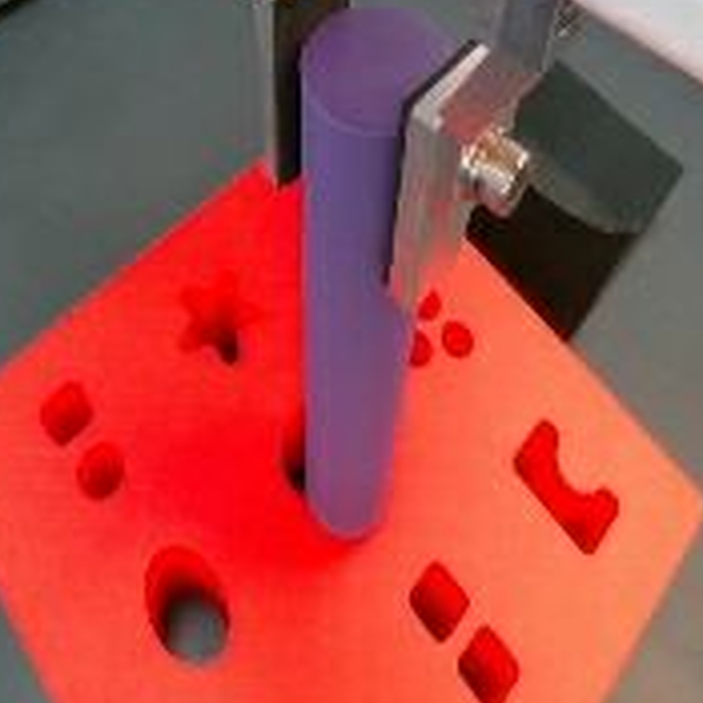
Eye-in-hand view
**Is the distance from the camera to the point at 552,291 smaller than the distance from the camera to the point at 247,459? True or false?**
False.

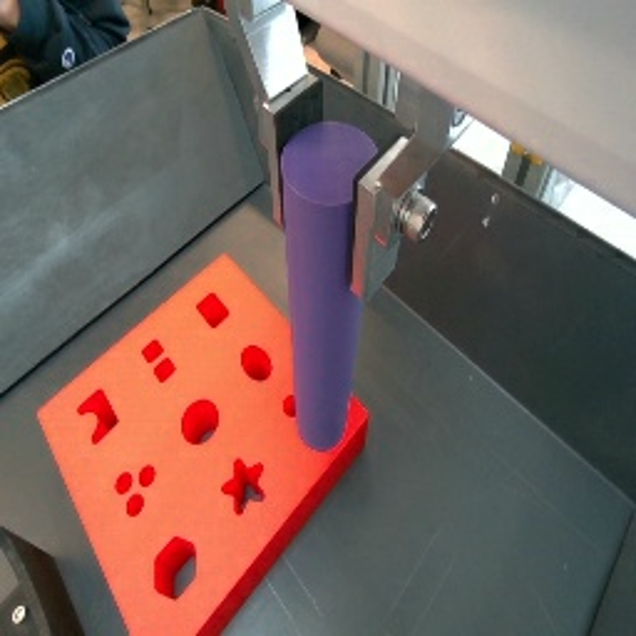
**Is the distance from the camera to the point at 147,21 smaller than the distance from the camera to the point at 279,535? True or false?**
False.

